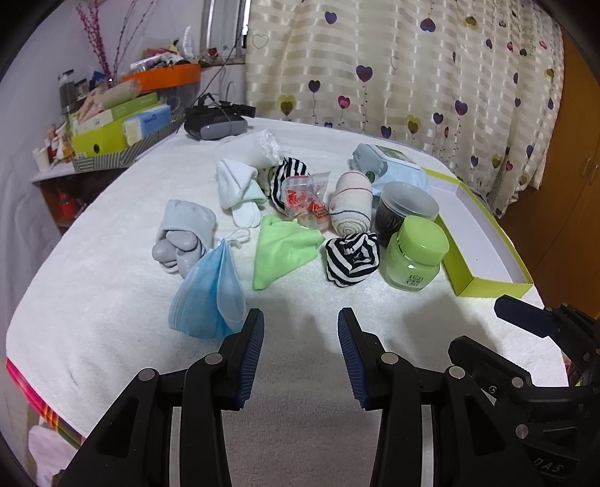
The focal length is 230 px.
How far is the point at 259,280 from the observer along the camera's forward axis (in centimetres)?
19.3

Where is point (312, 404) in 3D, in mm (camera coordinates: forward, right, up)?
(134, 9, -102)

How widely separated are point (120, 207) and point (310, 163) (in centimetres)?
32.3

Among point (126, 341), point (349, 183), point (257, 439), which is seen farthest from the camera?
point (349, 183)

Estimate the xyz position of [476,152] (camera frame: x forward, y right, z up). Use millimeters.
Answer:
(697, 752, 434)

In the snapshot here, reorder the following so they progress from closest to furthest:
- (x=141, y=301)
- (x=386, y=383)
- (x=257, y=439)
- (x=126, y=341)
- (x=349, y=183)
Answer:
(x=386, y=383) → (x=257, y=439) → (x=126, y=341) → (x=141, y=301) → (x=349, y=183)

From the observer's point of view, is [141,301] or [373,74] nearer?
[141,301]

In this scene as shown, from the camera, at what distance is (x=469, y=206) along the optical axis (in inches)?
14.12

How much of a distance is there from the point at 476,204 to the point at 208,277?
0.456m

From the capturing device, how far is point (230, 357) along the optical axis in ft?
0.264

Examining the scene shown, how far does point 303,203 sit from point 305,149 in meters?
0.251

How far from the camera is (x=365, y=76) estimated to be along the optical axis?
1.980 feet

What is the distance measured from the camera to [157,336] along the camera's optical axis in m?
0.151

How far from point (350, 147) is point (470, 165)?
686 mm

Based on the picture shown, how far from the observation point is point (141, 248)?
0.688ft

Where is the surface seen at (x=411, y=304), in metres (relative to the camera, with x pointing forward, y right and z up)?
(0.201, 0.108, -0.048)

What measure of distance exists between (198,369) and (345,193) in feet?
0.725

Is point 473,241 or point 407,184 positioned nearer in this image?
point 407,184

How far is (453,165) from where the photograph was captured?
80.4 centimetres

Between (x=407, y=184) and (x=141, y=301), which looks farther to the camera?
(x=407, y=184)

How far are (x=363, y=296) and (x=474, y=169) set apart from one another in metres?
0.985

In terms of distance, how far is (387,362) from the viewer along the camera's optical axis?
0.073 m

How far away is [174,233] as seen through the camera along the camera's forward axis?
178 millimetres
